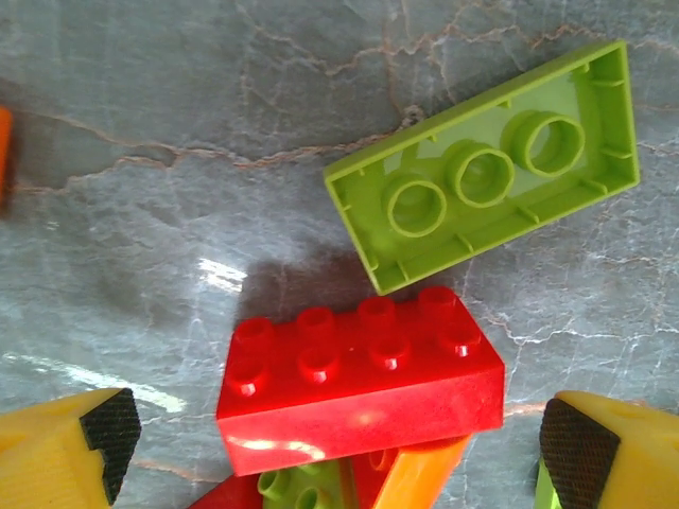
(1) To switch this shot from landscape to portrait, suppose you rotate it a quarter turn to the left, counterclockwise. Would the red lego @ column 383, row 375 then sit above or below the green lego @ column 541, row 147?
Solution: below
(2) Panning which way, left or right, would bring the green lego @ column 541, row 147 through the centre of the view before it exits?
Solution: right
